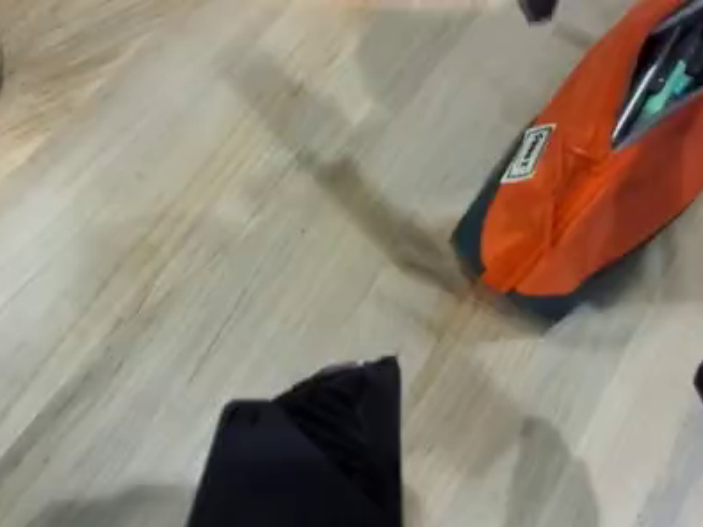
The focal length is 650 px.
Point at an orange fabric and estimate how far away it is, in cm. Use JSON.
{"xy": [577, 214], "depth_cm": 28.7}
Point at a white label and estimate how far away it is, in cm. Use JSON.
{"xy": [522, 168], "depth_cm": 33.4}
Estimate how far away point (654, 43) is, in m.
0.314
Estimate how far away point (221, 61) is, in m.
0.368
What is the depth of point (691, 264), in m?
0.387
